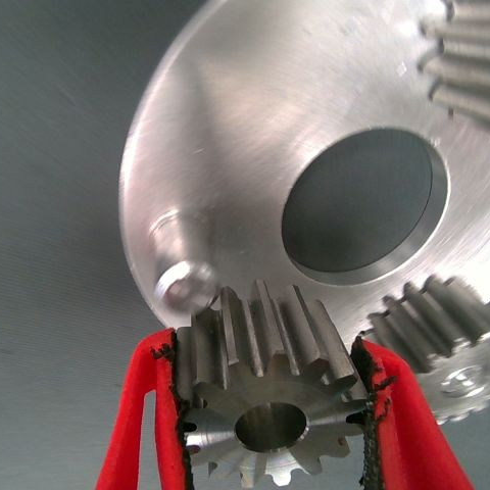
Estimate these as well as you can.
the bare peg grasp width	0.014 m
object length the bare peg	0.027 m
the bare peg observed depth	0.101 m
